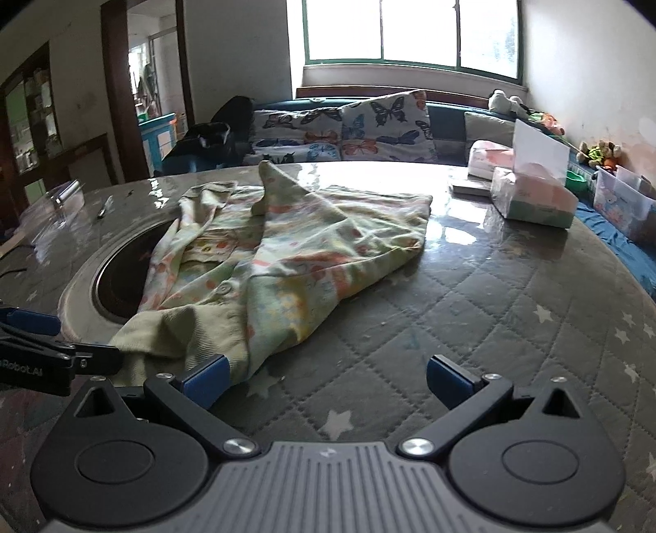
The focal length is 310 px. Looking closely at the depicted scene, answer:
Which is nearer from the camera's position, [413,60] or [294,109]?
[294,109]

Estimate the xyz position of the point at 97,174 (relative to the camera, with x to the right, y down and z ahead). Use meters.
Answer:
(-2.200, -1.052, 2.157)

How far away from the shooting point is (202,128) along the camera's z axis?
144.6 centimetres

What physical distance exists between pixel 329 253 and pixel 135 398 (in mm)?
202

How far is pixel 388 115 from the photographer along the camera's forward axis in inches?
65.73

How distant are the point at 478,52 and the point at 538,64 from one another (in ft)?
1.950

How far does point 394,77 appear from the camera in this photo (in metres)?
2.146

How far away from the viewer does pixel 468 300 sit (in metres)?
0.249

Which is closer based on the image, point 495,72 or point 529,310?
point 529,310

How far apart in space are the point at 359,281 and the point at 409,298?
46mm

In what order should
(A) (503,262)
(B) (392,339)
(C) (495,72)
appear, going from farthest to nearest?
(C) (495,72) > (A) (503,262) > (B) (392,339)

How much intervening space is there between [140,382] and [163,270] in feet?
0.393

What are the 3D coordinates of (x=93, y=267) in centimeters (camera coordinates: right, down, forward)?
(-32.4, -2.3, 32.9)

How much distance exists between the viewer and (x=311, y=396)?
18.5 centimetres

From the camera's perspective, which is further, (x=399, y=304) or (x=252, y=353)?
(x=399, y=304)

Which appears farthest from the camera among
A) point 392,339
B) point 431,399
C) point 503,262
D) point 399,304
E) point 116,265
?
point 116,265

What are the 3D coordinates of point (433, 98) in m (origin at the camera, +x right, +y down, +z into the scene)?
(0.804, -1.414, 1.914)

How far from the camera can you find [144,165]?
2.393 meters

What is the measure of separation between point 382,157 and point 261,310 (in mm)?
1725

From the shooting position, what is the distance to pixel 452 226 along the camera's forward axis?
0.360 metres

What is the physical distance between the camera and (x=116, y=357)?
0.536ft

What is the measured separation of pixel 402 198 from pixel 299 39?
8.146 ft

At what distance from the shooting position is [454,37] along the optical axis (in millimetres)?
1925
